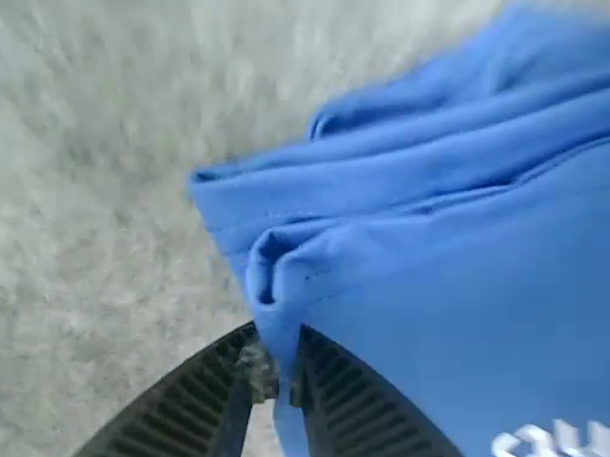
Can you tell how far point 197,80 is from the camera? 13 centimetres
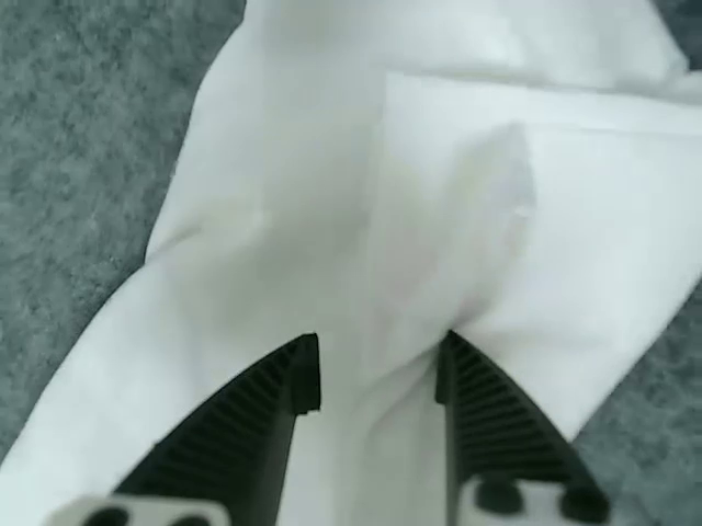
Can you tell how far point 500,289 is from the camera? 13 centimetres
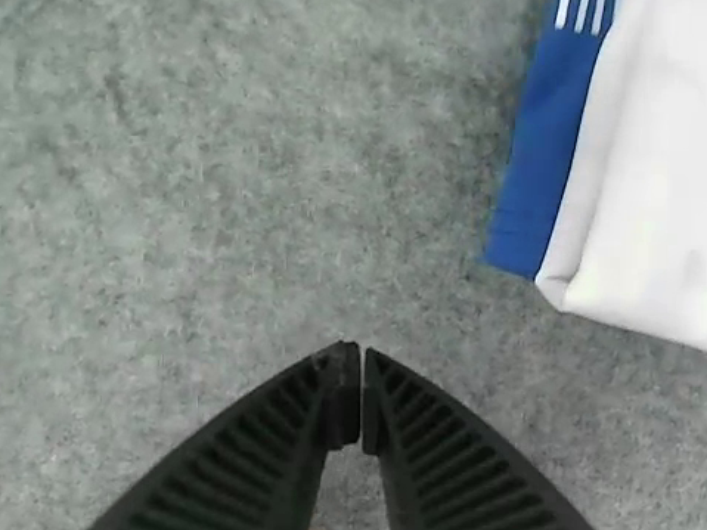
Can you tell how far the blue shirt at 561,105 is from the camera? 19 centimetres
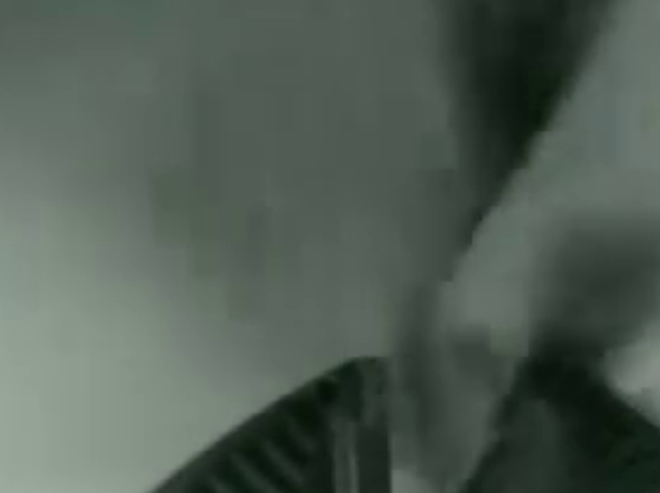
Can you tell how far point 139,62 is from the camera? 14 centimetres
